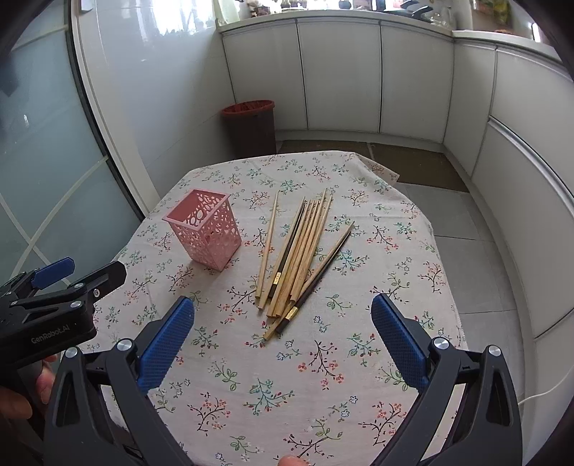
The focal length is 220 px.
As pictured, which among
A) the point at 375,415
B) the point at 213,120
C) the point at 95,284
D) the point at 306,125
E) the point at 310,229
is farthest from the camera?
the point at 306,125

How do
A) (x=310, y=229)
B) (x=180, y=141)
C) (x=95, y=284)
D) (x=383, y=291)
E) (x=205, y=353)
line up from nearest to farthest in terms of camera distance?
(x=95, y=284), (x=205, y=353), (x=383, y=291), (x=310, y=229), (x=180, y=141)

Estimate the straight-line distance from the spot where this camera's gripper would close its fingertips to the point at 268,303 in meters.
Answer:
0.171

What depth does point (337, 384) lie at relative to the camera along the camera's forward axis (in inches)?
8.09

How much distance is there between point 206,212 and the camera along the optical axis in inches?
13.88

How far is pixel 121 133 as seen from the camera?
1.198 feet

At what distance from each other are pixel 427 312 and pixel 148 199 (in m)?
0.636

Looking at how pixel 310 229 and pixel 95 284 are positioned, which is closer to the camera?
pixel 95 284

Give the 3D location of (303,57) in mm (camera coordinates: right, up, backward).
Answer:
(100, 887, -816)

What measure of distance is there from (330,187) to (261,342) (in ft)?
1.081

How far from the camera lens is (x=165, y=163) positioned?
68.1 centimetres

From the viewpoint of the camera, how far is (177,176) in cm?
75.4

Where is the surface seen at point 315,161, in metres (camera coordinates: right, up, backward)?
(0.079, 0.182, -0.504)

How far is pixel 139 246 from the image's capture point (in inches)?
15.86

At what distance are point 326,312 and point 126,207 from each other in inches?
19.79

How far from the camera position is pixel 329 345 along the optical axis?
240mm

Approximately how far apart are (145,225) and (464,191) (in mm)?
1247

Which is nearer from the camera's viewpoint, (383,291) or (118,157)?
(383,291)

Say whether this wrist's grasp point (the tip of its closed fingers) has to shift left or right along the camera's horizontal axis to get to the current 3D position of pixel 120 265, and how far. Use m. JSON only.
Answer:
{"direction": "left", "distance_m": 0.122}

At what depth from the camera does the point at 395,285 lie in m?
0.278

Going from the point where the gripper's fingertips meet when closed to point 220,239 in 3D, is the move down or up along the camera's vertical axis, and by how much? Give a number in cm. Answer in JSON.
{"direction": "up", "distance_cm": 3.4}

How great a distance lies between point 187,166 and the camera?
80.0 centimetres

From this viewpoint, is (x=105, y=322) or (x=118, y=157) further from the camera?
(x=118, y=157)

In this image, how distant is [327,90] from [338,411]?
1218mm

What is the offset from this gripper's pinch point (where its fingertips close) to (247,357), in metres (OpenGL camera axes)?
(-0.044, -0.110, -0.112)

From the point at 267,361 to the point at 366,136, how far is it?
47.97 inches

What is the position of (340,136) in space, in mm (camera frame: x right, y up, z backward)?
(325, 574, -1134)
